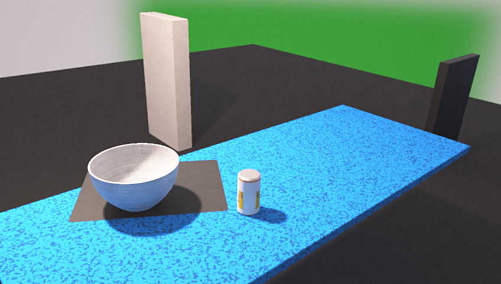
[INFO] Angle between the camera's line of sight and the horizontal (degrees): 24
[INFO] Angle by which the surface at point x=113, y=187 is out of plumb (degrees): 4
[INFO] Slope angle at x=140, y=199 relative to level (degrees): 68
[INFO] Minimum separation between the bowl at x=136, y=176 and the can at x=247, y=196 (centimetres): 18
